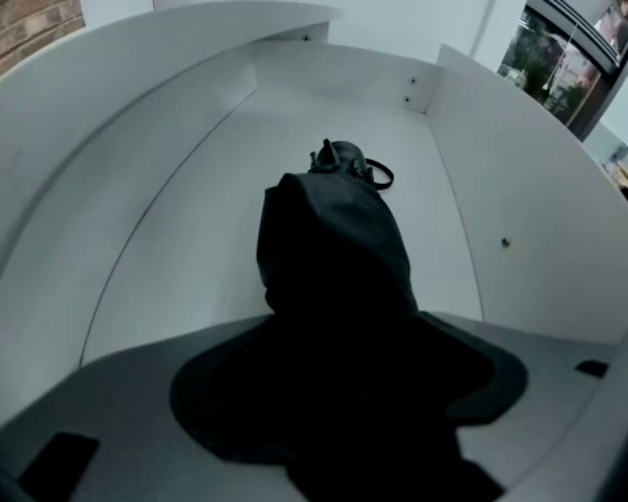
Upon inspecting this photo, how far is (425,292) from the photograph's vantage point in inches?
4.98

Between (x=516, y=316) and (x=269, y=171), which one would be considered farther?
(x=269, y=171)

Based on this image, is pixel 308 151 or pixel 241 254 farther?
pixel 308 151

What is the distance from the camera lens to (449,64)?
15.3 centimetres

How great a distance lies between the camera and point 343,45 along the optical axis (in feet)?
0.62

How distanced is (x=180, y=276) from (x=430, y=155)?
0.27m

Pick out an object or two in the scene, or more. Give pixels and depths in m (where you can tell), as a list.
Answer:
- open white drawer [168,223]: 0.156 m
- black umbrella [333,241]

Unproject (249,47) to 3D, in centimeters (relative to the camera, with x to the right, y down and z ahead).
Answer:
(-11.4, -29.4, 20.8)

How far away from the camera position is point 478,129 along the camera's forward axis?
0.12m

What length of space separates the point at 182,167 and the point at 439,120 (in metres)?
0.32

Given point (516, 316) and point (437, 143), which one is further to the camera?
point (437, 143)

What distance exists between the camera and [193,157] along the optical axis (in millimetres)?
192

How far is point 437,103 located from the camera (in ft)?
0.65

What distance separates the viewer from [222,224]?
155mm

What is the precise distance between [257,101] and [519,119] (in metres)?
0.32

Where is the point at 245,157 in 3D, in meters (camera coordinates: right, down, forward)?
(-0.073, -0.092, 0.190)

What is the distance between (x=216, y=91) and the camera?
0.19m

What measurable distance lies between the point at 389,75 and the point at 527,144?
23.8cm
